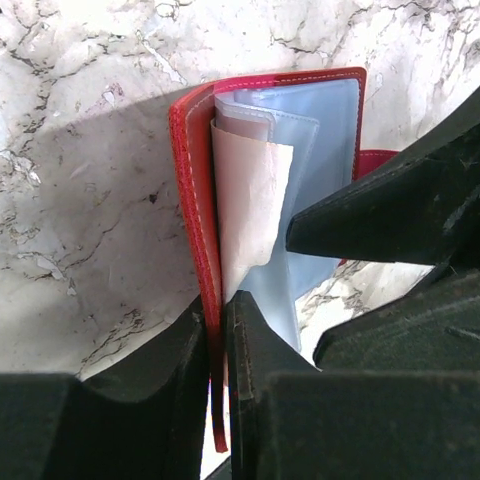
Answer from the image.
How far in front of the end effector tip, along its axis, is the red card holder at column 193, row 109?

20 mm.

